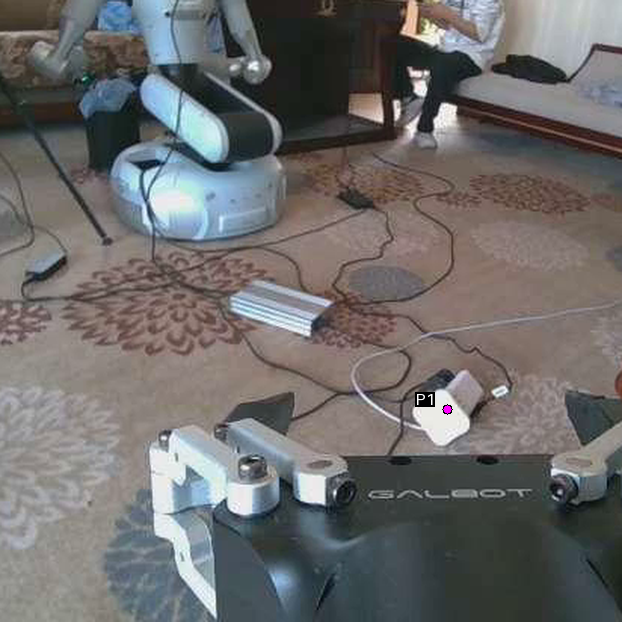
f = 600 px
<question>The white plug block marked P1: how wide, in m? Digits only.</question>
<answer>0.10</answer>
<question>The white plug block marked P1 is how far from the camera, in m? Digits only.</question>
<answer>1.22</answer>
